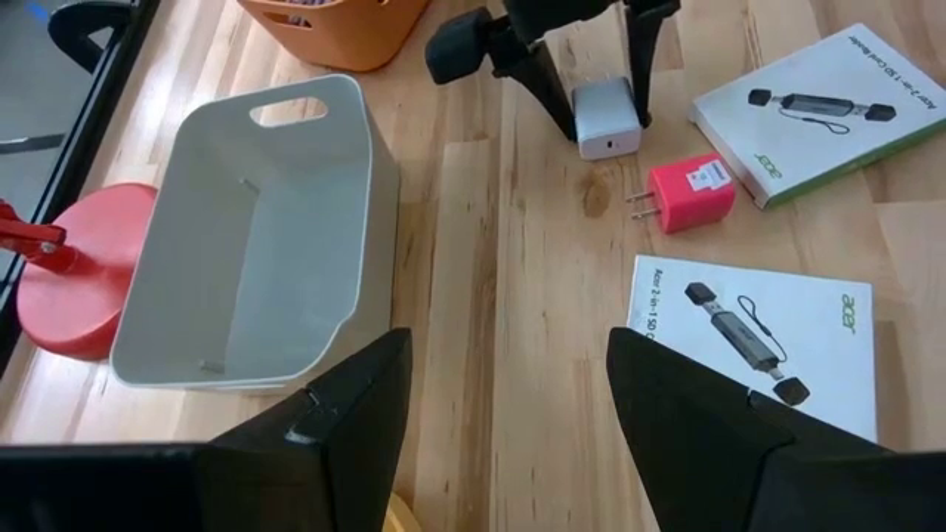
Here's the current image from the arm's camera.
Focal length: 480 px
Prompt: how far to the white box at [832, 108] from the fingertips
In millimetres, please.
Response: 300

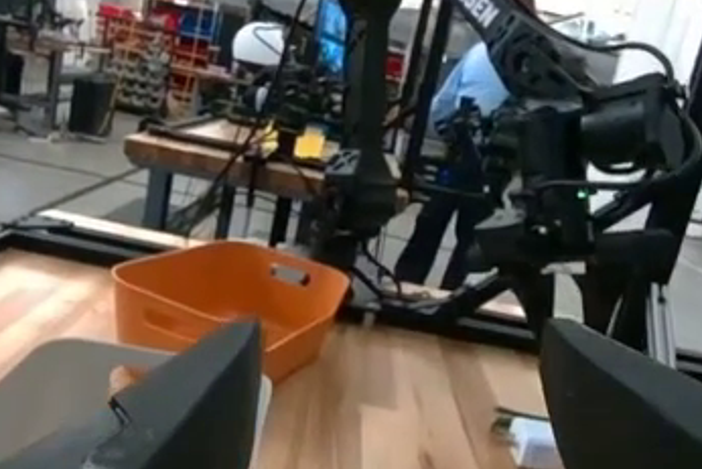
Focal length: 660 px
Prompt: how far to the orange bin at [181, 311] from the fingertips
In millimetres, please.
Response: 407

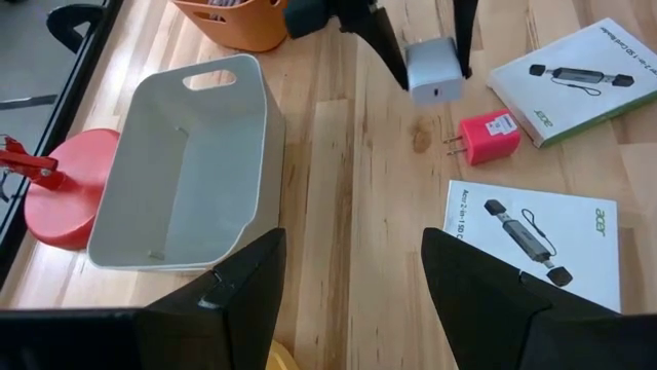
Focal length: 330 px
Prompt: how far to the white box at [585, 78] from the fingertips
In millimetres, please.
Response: 300

